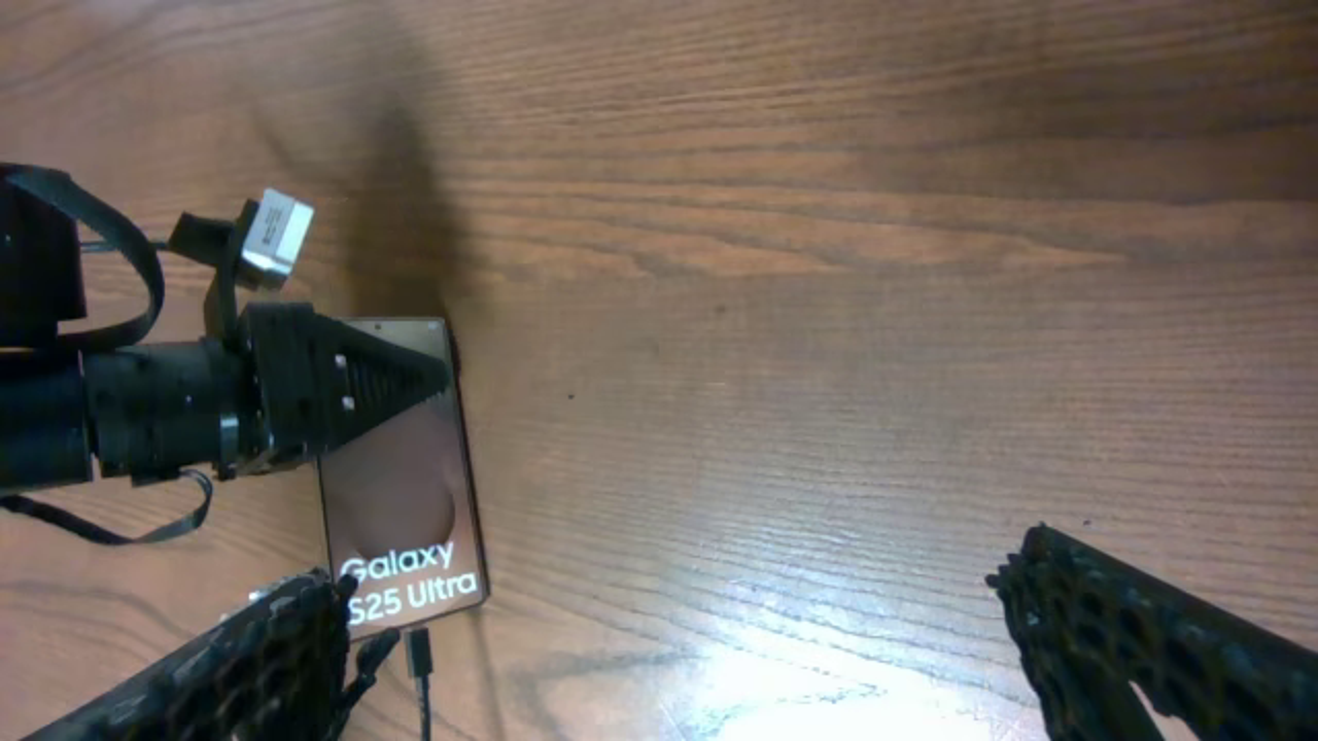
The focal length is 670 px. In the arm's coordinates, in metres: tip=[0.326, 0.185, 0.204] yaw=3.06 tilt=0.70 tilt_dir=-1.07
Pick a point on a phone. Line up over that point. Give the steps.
Phone: at (396, 476)
Where the gripper would land: (861, 512)
Error right in the picture ~ -0.236 m
Error up in the picture ~ 0.012 m
Picture right, in the arm's axes = (cos(yaw), sin(yaw)) = (cos(3.06), sin(3.06)) = (-0.997, 0.082)
Picture up, in the arm's axes = (-sin(yaw), cos(yaw)) = (-0.082, -0.997)
Move = error right * picture right + error up * picture up = -0.236 * (-0.997, 0.082) + 0.012 * (-0.082, -0.997) = (0.234, -0.031) m
Target = tip + move = (0.326, 0.185) + (0.234, -0.031) = (0.560, 0.154) m
Length of the move = sqrt(0.234**2 + (-0.031)**2) = 0.236 m
Lined up before moving (within 0.02 m)? 0.236 >= 0.02, so no
